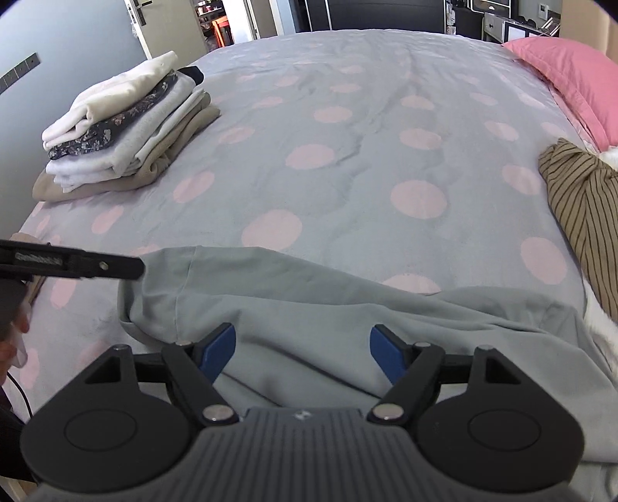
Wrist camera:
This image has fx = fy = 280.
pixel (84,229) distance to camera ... 426 mm
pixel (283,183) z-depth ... 386 mm
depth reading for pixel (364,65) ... 660 mm
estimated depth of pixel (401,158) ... 384 mm
